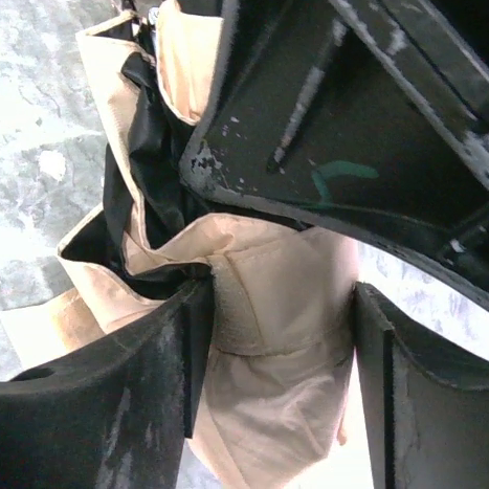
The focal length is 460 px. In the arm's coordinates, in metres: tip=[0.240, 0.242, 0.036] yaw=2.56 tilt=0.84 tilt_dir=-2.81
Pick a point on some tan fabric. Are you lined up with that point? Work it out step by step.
Tan fabric: at (284, 269)
Going straight down, the gripper lands at: (282, 292)
Gap right in the image ≈ -0.012 m
Gap up in the image ≈ 0.016 m
Image right, in the arm's axes = (cos(yaw), sin(yaw)) = (cos(2.56), sin(2.56)) = (-0.836, 0.549)
Image up, in the arm's axes = (-sin(yaw), cos(yaw)) = (-0.549, -0.836)
Move = gap right × image right + gap up × image up = -0.012 × (-0.836, 0.549) + 0.016 × (-0.549, -0.836) = (0.001, -0.020) m
Target = tip + move = (0.240, 0.242) + (0.001, -0.020) = (0.241, 0.222) m
Distance to move = √(0.001² + (-0.020)²) = 0.02002 m
Lined up (within 0.02 m)? 0.02002 ≥ 0.02, so no
